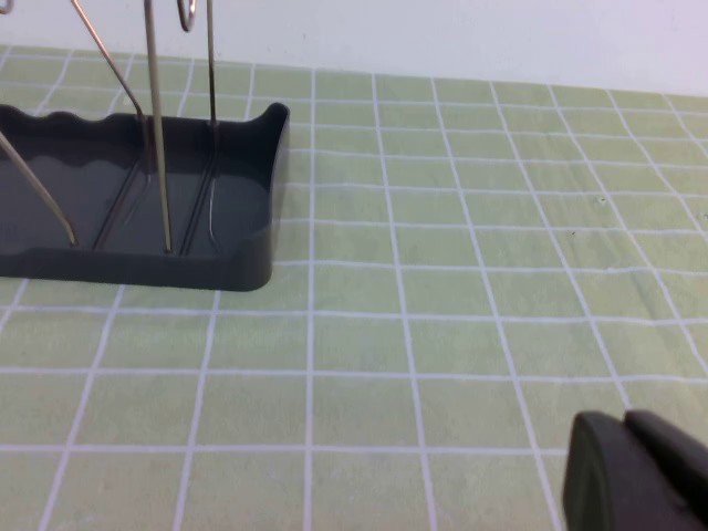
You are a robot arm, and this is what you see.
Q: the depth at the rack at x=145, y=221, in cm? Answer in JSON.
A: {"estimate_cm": 39.8}
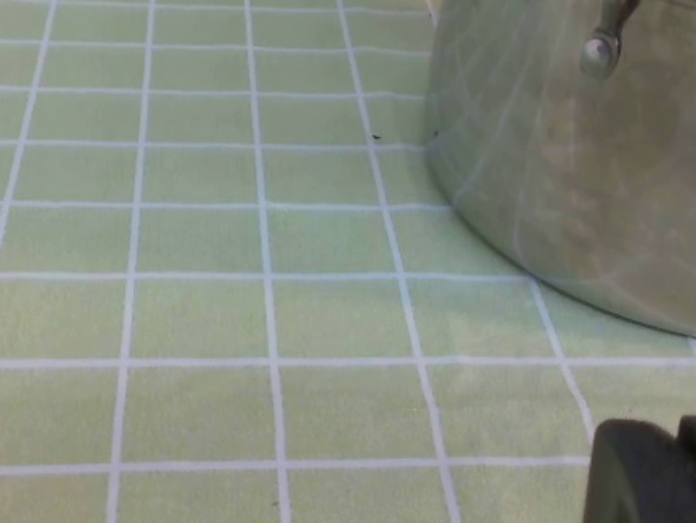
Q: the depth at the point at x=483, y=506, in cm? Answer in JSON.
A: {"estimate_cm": 29.0}
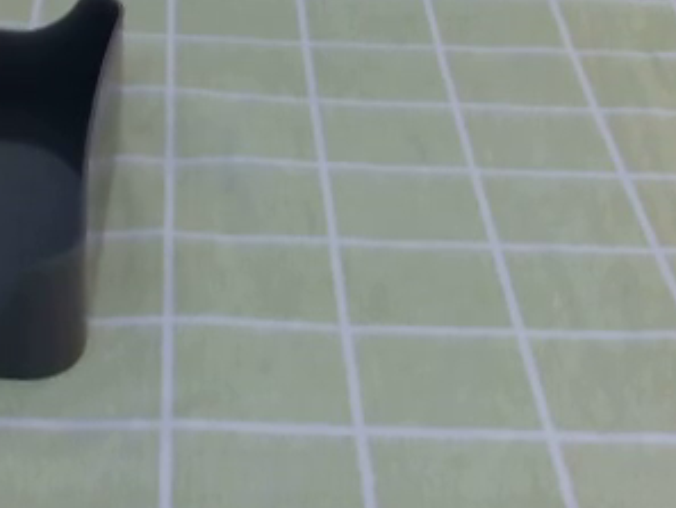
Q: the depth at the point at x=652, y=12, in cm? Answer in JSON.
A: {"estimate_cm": 56.3}
